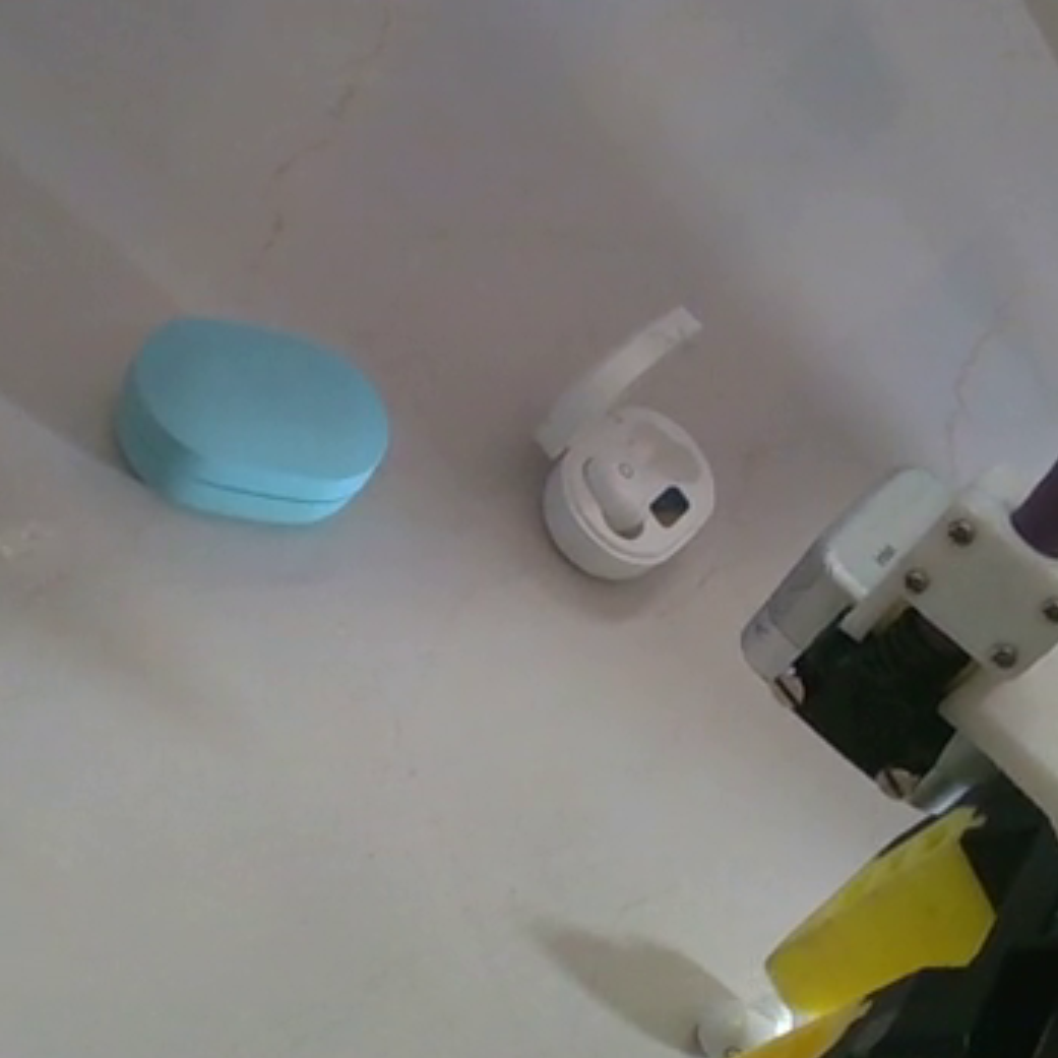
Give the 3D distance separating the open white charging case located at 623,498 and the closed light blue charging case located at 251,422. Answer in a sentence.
Between the open white charging case located at 623,498 and the closed light blue charging case located at 251,422, the distance is 4.1 in.

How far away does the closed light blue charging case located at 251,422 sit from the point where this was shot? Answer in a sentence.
The closed light blue charging case located at 251,422 lies at roughly 10.2 in from the camera.

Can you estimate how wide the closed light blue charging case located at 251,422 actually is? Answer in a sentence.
The span of the closed light blue charging case located at 251,422 from edge to edge is 2.3 in.

